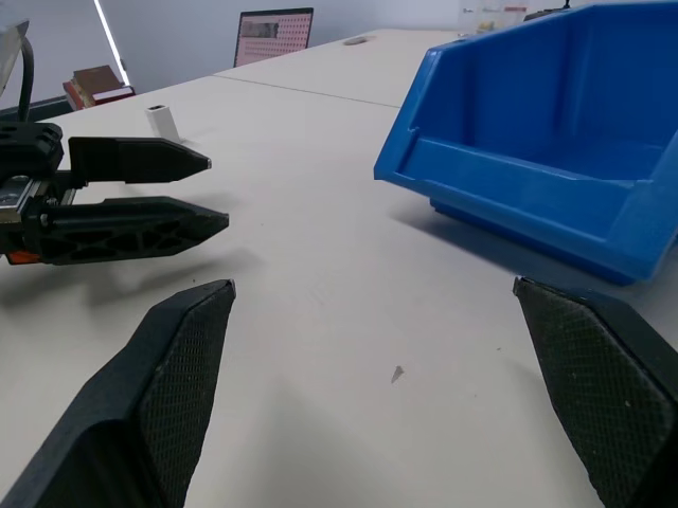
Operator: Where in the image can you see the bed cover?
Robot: No bed cover in view, so I can't say.
Operator: Of the spot at (292, 437) and the coupler, which lies nearer to the camera? Answer in a sentence.
Robot: The spot at (292, 437) is closer to the camera.
